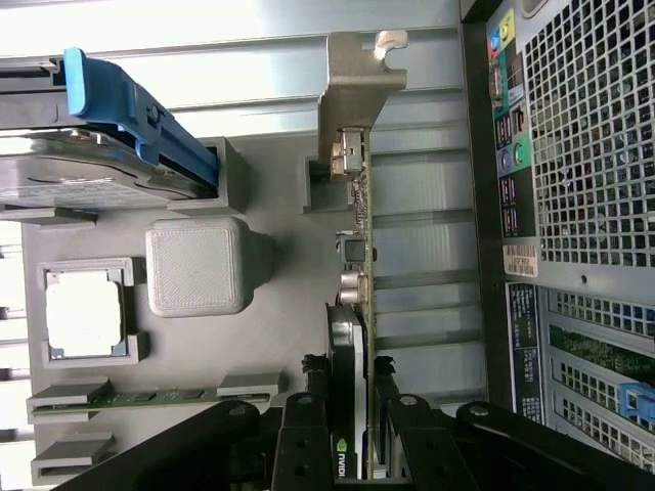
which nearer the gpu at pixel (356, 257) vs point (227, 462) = point (227, 462)
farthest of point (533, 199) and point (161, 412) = point (161, 412)
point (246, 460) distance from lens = 10 cm
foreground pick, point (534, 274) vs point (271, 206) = point (534, 274)
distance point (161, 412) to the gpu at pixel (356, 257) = 19 cm
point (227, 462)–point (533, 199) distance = 19 cm
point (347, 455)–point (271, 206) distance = 16 cm
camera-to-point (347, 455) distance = 13 cm
